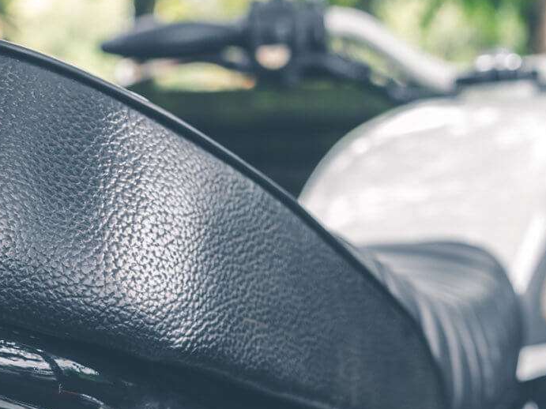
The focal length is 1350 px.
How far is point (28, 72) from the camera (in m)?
0.64
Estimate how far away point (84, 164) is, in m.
0.64
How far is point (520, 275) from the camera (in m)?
0.95
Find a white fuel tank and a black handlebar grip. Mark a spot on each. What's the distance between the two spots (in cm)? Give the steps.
White fuel tank: at (520, 203), depth: about 99.7 cm
Black handlebar grip: at (175, 40), depth: about 117.0 cm
Gap across the image: about 31.1 cm
Depth gap = 117.0 - 99.7 = 17.3 cm
Total distance = sqrt(gap across the image^2 + depth gap^2) = sqrt(31.1^2 + 17.3^2) = 35.6 cm
